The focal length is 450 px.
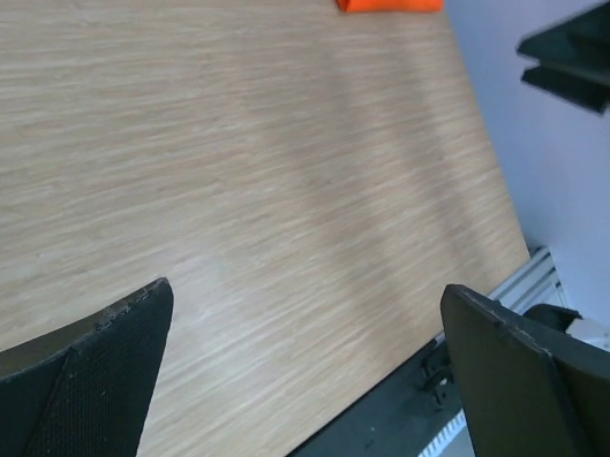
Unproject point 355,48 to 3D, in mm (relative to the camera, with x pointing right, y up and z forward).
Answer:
(69, 245, 617)

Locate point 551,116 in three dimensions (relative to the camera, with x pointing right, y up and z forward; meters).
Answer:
(0.412, 0.187, 0.740)

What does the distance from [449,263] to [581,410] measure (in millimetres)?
605

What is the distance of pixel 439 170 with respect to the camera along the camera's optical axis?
2.224ft

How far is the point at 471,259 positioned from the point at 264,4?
18.07 inches

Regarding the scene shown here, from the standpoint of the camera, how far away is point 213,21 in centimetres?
49.4

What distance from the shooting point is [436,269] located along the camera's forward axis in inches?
24.92

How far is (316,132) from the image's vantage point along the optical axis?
54.9 cm

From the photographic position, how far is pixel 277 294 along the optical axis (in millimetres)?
479

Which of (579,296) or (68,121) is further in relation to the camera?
(579,296)

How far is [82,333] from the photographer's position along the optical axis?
100mm

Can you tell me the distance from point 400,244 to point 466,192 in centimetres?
18.4

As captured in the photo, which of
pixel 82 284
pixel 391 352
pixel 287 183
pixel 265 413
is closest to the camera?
pixel 82 284

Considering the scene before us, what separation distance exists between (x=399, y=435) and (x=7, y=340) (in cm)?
42.4

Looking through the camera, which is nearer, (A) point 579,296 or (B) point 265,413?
(B) point 265,413

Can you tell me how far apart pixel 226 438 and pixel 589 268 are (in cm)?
69.7

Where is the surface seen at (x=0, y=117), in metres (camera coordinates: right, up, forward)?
(-0.240, 0.087, 0.364)

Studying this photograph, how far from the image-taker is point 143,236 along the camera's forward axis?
1.349 feet

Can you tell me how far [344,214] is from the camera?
553 mm

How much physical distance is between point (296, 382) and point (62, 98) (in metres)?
0.35

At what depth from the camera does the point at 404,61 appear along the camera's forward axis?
67.3cm

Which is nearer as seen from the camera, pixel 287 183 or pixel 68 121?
pixel 68 121

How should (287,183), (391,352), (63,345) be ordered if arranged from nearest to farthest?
(63,345) < (287,183) < (391,352)
